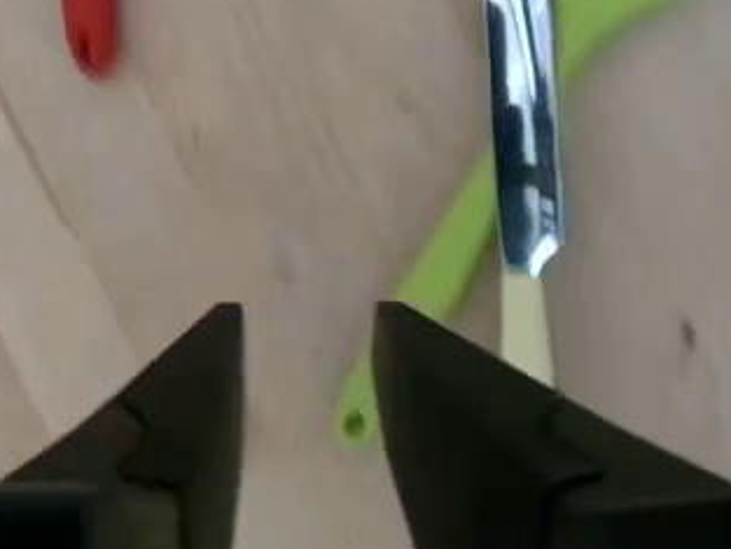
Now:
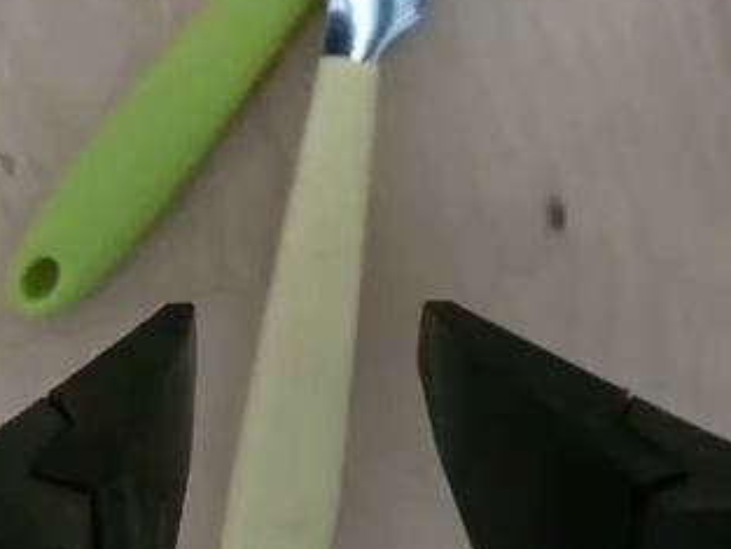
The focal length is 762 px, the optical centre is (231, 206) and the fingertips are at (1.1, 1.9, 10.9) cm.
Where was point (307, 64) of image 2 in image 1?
[494, 279]
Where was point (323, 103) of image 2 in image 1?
[509, 306]
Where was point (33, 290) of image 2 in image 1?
[351, 431]
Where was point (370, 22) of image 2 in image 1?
[531, 248]
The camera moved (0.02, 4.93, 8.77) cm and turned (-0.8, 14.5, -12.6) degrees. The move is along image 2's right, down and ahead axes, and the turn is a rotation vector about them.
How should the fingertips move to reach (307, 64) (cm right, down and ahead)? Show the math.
Match in image 1: (494, 279)
Lens distortion: small
Without the rotation = (494, 279) rotated by (0.8, -14.5, 12.6) degrees = (273, 297)
Shift in y = 297 - 64 = 233 px
Pixels from centre = 297 - 206 = 91 px
Depth = (focal length * move down - pixels from centre * move ahead) / shift = (762 * 4.93 - 91 * 8.77) / 233 = (3756.66 - 798.07) / 233 = 2958.59 / 233 = 12.7 cm
Right of the camera = (x - centre x) * depth / focal length = (307 - 231) * 12.7 / 762 = 1.3 cm
Down from the camera = (y - centre y) * depth / focal length = (64 - 206) * 12.7 / 762 = -2.4 cm
Offset = (right, down, depth) - fingertips = (1.3, -2.4, 12.7) - (1.1, 1.9, 10.9) = (0.2, -4.3, 1.8) cm
Is that point where the fingertips would close? no
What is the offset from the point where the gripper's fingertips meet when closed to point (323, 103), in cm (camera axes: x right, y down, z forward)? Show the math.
Match in image 1: (509, 306)
Lens distortion: small
Without the rotation = (509, 306) rotated by (0.8, -14.5, 12.6) degrees = (281, 325)
Shift in y = 325 - 103 = 222 px
Pixels from centre = 325 - 206 = 119 px
Depth = (focal length * move down - pixels from centre * move ahead) / shift = (762 * 4.93 - 119 * 8.77) / 222 = (3756.66 - 1043.63) / 222 = 2713.03 / 222 = 12.2 cm
Right of the camera = (x - centre x) * depth / focal length = (323 - 231) * 12.2 / 762 = 1.5 cm
Down from the camera = (y - centre y) * depth / focal length = (103 - 206) * 12.2 / 762 = -1.6 cm
Offset = (right, down, depth) - fingertips = (1.5, -1.6, 12.2) - (1.1, 1.9, 10.9) = (0.4, -3.5, 1.3) cm
Is that point where the fingertips would close? no
